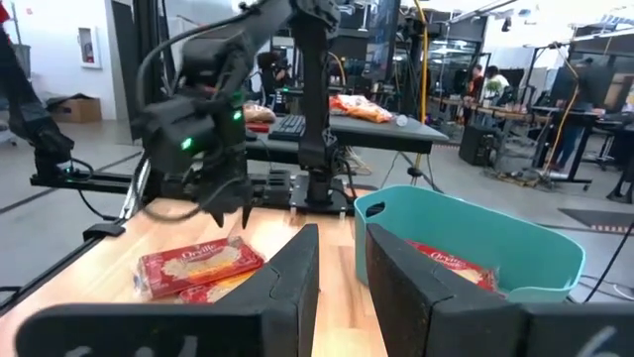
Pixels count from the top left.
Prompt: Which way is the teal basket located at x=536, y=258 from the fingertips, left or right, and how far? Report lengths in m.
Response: That's 0.292 metres right.

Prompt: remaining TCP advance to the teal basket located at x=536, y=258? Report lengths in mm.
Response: About 272 millimetres.

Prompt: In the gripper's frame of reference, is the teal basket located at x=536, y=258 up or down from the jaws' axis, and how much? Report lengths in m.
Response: Move the gripper 0.195 metres down.

